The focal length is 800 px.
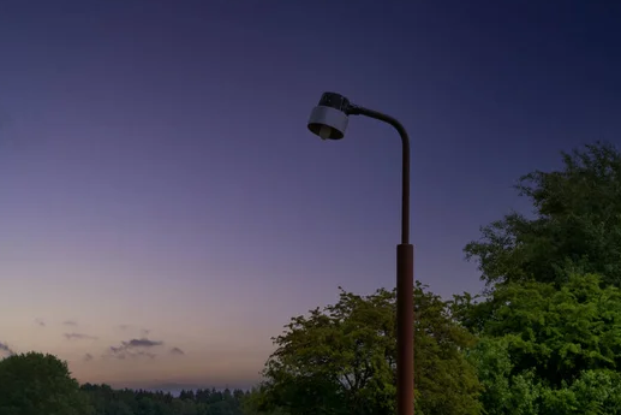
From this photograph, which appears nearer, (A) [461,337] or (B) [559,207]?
(A) [461,337]

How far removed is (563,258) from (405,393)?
3084 centimetres

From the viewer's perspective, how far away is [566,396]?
26011 mm

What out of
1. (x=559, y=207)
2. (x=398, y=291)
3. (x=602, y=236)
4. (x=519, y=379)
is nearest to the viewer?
(x=398, y=291)

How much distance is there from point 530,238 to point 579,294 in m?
9.08

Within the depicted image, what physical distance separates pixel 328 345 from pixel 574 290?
13592 millimetres

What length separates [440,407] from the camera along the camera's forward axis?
828 inches

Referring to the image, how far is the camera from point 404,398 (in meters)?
9.20

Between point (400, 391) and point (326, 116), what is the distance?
10.9 ft

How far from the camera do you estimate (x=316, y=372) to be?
2074 centimetres

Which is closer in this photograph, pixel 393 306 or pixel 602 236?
pixel 393 306

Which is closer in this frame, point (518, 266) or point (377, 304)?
point (377, 304)

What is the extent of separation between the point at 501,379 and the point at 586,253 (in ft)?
46.0

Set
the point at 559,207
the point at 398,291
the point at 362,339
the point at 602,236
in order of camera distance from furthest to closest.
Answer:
the point at 559,207, the point at 602,236, the point at 362,339, the point at 398,291

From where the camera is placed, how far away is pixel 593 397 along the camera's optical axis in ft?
85.1

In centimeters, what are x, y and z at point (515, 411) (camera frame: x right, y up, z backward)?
(652, -648, -2549)

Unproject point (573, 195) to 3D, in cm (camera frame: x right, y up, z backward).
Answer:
(1344, 62, -4111)

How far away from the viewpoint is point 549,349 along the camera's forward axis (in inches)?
1081

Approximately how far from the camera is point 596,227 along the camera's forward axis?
36.2 m

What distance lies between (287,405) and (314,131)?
43.1 ft

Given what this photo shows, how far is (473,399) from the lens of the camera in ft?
71.2

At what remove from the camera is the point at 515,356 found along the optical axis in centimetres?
2806

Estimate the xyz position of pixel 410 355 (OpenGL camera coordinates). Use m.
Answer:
(1.16, -1.72, -9.30)
